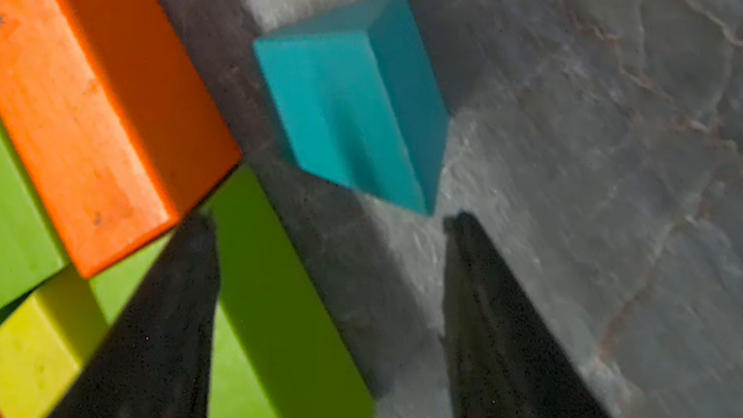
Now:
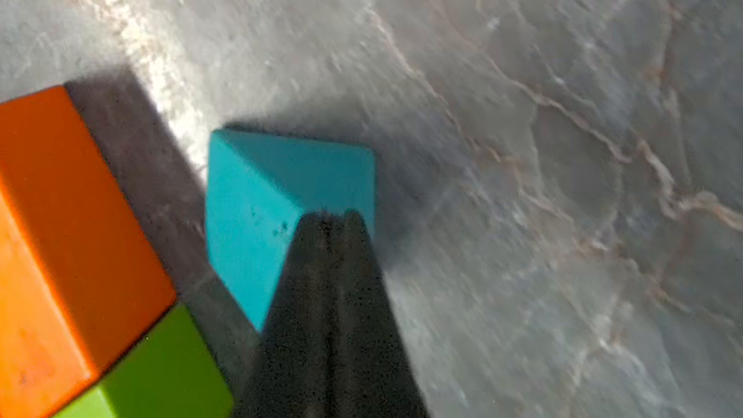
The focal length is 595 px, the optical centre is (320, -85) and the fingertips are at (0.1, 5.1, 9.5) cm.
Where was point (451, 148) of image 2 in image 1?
[549, 23]
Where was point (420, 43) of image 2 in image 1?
out of view
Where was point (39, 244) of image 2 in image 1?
[115, 88]
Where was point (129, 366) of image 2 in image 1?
[205, 213]
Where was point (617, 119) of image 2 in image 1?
[734, 2]
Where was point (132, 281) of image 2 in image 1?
[201, 136]
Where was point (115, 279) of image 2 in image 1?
[186, 132]
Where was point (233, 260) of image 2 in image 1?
[303, 125]
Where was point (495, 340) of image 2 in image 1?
[577, 211]
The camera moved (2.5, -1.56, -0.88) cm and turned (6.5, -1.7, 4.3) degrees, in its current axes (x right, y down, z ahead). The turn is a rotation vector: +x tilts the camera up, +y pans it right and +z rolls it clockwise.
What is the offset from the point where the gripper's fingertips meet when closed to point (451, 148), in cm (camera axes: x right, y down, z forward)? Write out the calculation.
Match in image 1: (549, 23)
Lens distortion: small
Without the rotation = (549, 23) rotated by (-6.5, 1.7, -4.3) degrees = (586, 77)
Disparity in x = 586 − 451 = 135 px
Pixels from centre = 586 − 320 = 266 px
Depth = (focal length × move right − pixels from centre × move ahead) ÷ disparity = (595 × 2.5 − 266 × (-0.88)) ÷ 135 = (1487.5 − (-234.08)) ÷ 135 = 1721.58 ÷ 135 = 12.8 cm
Right of the camera ≈ 2.8 cm
Down from the camera ≈ 4.6 cm
Offset = (right, down, depth) − fingertips = (2.8, 4.6, 12.8) − (0.1, 5.1, 9.5) = (2.7, -0.5, 3.3) cm
Would closing now pinch that exact spot? no
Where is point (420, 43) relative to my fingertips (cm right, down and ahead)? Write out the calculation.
Match in image 1: out of view, so can't triangulate
Depth ≈ 13.0 cm
Right of the camera ≈ 2.2 cm
Down from the camera ≈ 2.6 cm
Offset = (right, down, depth) − fingertips = (2.2, 2.6, 13.0) − (0.1, 5.1, 9.5) = (2.1, -2.5, 3.5) cm
Would closing now pinch that exact spot? no
